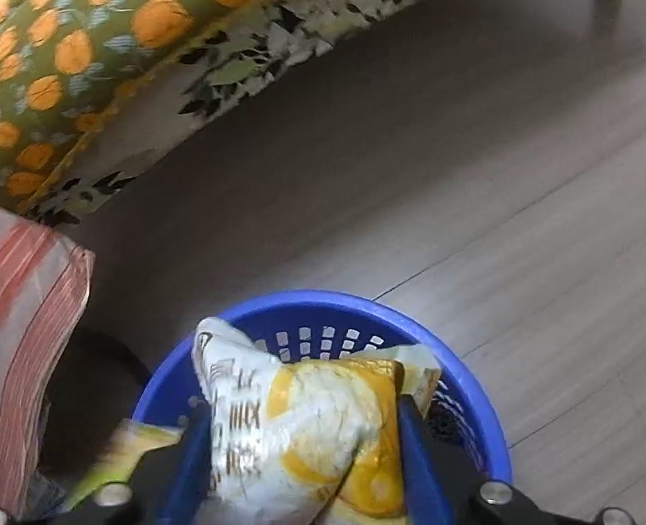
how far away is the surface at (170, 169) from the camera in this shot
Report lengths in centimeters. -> 76.7 centimeters
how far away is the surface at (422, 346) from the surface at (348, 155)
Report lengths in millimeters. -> 526 millimeters
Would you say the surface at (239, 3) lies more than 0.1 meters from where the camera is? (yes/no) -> Yes
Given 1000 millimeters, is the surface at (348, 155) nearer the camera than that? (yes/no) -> Yes
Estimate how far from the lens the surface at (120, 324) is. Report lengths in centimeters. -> 65.2 centimeters
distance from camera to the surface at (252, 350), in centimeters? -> 11.9 centimeters
